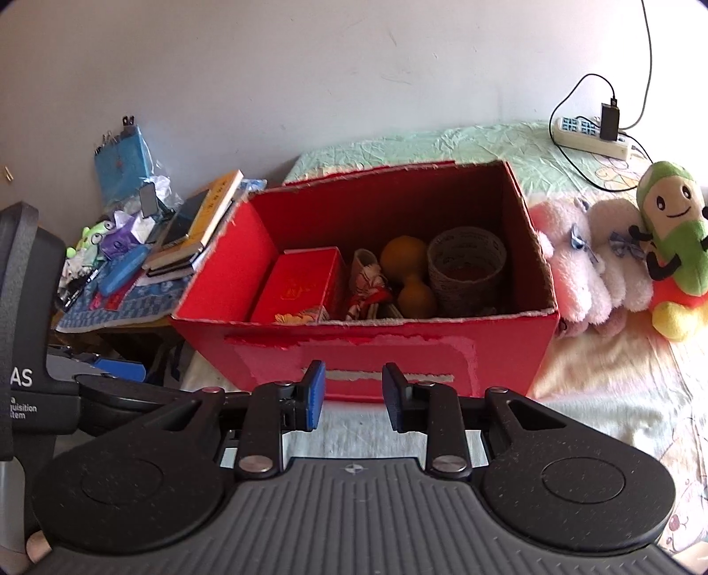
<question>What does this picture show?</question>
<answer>A black two-fingered gripper faces an open red box holding a few items, on a cloth-covered surface with plush toys to the right and a cluttered stand to the left.</answer>
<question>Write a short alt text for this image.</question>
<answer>A black gripper in front of an open red box with several objects inside.</answer>
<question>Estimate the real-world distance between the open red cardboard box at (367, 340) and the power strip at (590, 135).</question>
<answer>Measured in 3D, the distance from the open red cardboard box at (367, 340) to the power strip at (590, 135) is 53.4cm.</answer>
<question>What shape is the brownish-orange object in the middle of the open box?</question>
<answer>Like a gourd, with two rounded bulbs</answer>
